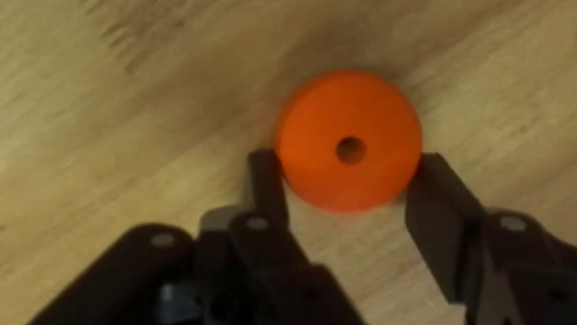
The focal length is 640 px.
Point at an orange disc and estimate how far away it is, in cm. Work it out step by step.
Location: (348, 131)
Endpoints: (281, 164), (418, 118)
Apparent size = √((418 − 281)² + (164 − 118)²) = 145 px
Actual size ≈ 3.5 cm
Distance from the camera = focal length × actual size / apparent size = 640 × 3.5 / 145 = 15.4 cm
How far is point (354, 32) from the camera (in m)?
0.164
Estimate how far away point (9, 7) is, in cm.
15.4
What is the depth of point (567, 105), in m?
0.175
